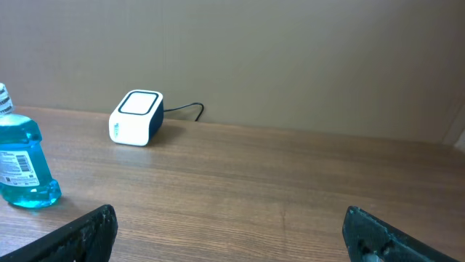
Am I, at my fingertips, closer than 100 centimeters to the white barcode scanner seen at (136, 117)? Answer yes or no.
Yes
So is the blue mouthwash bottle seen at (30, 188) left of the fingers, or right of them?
Left
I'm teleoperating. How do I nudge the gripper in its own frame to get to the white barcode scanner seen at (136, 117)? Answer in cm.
Left 20 centimeters, down 11 centimeters, forward 39 centimeters
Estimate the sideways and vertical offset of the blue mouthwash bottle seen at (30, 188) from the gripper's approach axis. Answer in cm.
Left 28 centimeters, down 13 centimeters
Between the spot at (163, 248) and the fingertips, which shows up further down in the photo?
The spot at (163, 248)
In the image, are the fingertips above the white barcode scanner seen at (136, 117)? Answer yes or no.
No
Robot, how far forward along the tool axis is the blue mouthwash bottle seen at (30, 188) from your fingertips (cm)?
18 centimeters
